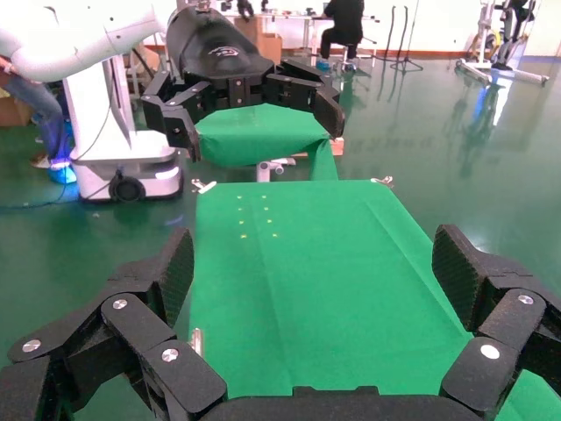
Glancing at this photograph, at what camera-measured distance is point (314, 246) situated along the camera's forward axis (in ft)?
2.805

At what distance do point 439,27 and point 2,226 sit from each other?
4742 mm

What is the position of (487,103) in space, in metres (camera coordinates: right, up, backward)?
(1.855, 0.962, -3.366)

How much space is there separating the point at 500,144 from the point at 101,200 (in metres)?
2.569

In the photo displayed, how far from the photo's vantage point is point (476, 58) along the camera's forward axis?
4.497m

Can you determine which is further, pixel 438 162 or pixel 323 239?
pixel 438 162

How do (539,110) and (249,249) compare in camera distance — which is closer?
(249,249)

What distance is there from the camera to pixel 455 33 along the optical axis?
4536 millimetres

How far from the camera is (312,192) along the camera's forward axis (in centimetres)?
105.3

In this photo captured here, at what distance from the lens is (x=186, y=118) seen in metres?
0.249

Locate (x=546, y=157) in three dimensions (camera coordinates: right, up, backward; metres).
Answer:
(1.751, 0.349, -2.457)

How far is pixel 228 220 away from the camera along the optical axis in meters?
0.948

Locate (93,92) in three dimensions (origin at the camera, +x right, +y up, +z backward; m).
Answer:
(-0.827, 0.522, -1.708)

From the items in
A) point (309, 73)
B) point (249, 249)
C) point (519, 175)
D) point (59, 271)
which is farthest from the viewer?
point (519, 175)

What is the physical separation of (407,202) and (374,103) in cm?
161.2

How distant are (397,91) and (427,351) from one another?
3.444 m

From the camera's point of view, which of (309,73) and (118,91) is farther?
(118,91)

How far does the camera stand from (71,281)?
144.3cm

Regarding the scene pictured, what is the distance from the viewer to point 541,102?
3.384 m

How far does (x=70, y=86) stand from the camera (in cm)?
167.1

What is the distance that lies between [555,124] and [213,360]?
11.168 ft

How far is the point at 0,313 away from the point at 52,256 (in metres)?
0.300

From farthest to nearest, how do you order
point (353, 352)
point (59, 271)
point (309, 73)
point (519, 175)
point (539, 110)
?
point (539, 110) > point (519, 175) > point (59, 271) > point (353, 352) > point (309, 73)
